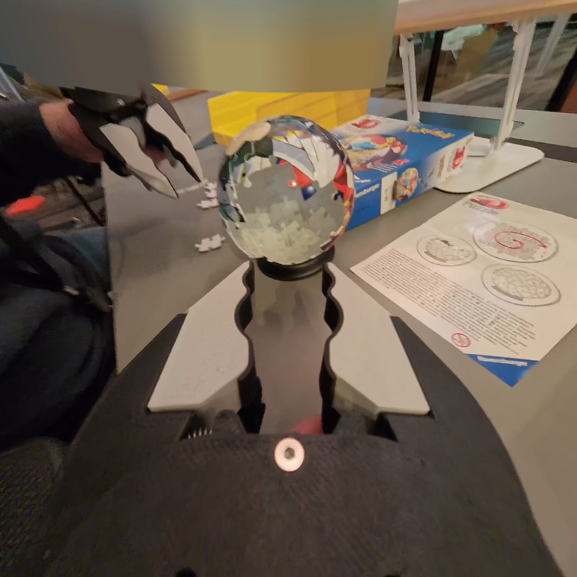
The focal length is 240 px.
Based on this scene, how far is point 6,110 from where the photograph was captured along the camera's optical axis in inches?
11.55

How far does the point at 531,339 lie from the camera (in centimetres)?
17.1

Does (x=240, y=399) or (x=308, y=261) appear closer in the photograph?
(x=240, y=399)

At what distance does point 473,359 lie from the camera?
0.169 meters

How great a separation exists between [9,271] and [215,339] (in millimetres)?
233

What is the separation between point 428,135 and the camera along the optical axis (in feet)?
1.029

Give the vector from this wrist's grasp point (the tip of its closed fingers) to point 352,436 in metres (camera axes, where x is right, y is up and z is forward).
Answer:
(0.013, -0.047, -0.100)

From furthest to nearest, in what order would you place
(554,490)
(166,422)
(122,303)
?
1. (122,303)
2. (554,490)
3. (166,422)

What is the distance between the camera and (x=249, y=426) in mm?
164

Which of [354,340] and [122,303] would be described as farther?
[122,303]

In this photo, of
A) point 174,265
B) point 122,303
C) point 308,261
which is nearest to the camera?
point 308,261

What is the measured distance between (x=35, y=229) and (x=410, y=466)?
0.369 metres

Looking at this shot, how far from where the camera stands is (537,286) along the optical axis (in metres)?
0.199

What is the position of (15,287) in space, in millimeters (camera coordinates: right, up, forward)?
(-217, 1, 192)

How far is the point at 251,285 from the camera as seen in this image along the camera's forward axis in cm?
13.0

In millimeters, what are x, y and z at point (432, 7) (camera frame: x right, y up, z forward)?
(158, 308, 265)

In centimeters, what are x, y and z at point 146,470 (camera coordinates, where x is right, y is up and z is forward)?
(-2.8, -3.5, 4.7)

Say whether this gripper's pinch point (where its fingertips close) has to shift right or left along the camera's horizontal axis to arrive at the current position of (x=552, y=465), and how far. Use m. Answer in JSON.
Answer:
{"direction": "right", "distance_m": 0.137}

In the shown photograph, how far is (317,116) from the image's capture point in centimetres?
46.1

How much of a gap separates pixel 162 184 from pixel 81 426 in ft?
0.830

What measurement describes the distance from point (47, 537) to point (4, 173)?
1.567ft

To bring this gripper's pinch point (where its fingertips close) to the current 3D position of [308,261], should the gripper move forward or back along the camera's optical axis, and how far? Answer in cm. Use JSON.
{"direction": "forward", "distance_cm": 10.1}

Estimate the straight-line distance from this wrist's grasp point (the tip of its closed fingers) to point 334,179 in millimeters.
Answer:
80

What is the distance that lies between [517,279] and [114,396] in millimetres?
283

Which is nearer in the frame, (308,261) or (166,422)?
(166,422)

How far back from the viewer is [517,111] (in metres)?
0.454

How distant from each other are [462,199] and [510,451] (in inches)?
10.60
